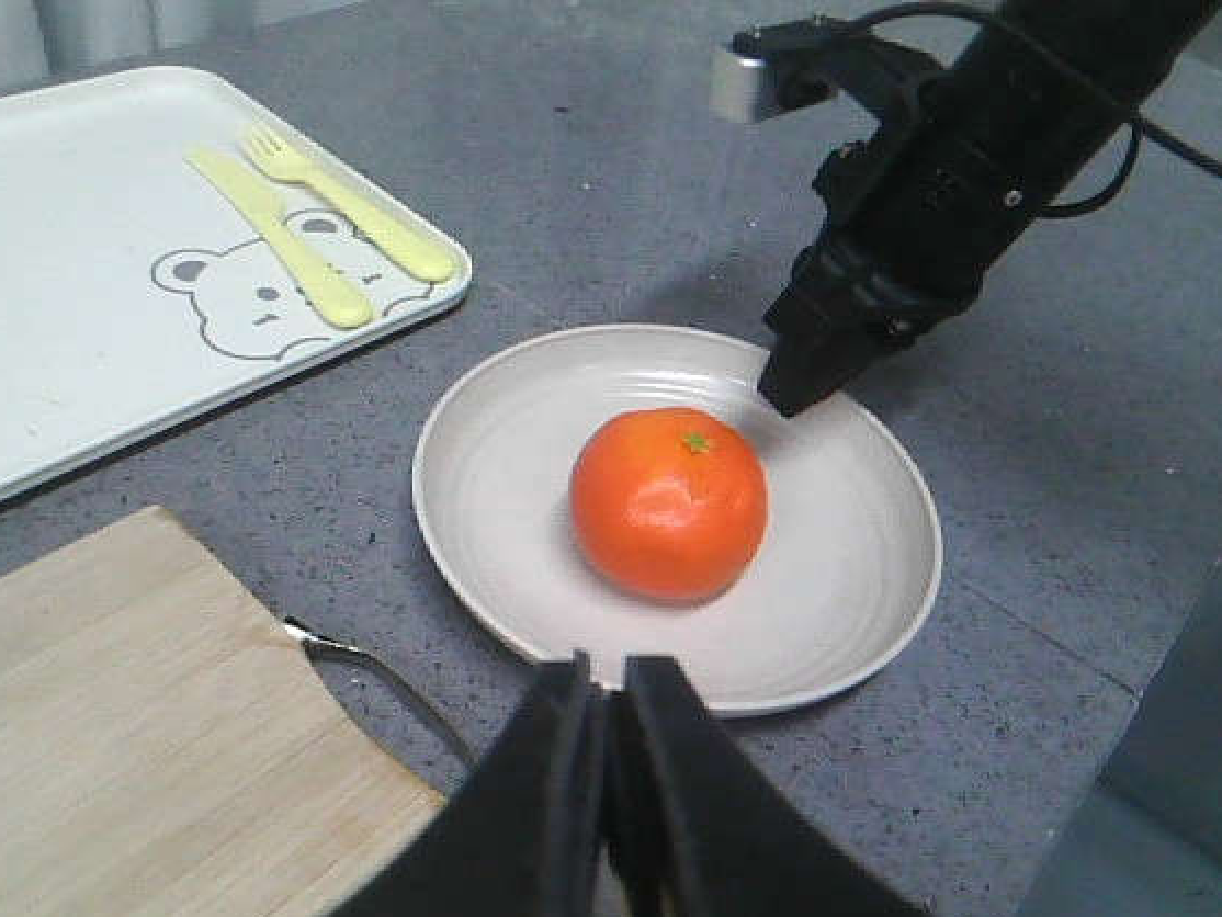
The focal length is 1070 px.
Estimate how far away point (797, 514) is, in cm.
44.0
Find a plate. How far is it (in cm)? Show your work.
Position in the image: (839, 586)
Edges: (418, 451), (940, 578)
Span in the image = √((940 - 418)² + (578 - 451)²) = 537 px
Real span ≈ 19.7 cm
Depth = focal length × real span / span in the image = 1070 × 19.7 / 537 = 39.3 cm
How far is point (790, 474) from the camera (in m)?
0.454
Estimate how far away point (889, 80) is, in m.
0.385
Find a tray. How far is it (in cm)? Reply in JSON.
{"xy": [93, 295], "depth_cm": 47.3}
